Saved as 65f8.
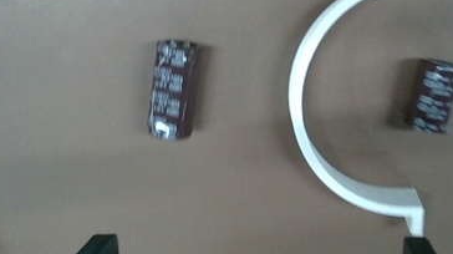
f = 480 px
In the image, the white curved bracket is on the right.
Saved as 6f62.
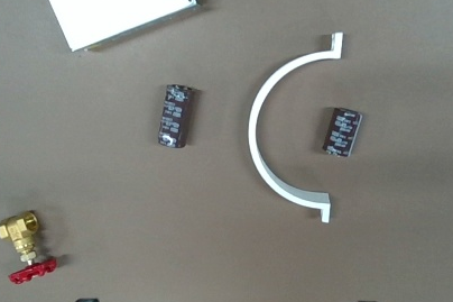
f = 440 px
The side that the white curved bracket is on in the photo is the right.
